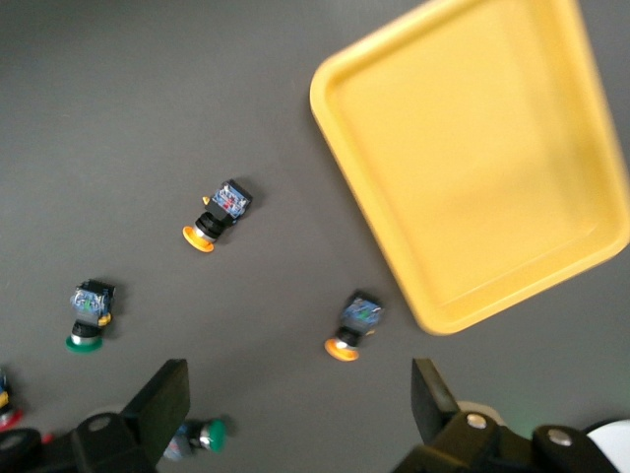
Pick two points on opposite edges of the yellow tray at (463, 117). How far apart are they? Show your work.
Real span ≈ 27.0 cm
Edges: (360, 207), (601, 90)
Apparent span = √((601 − 360)² + (207 − 90)²) = 268 px
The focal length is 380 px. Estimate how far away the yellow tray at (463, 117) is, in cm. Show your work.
Distance = focal length × real span ÷ apparent span = 380 × 27.0 ÷ 268 = 38.3 cm
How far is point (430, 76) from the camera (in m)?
0.39
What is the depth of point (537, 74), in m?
0.40
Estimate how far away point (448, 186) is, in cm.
42.5
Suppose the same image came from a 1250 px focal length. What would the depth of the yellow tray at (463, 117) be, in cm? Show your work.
Distance = focal length × real span ÷ apparent span = 1250 × 27.0 ÷ 268 = 125.9 cm
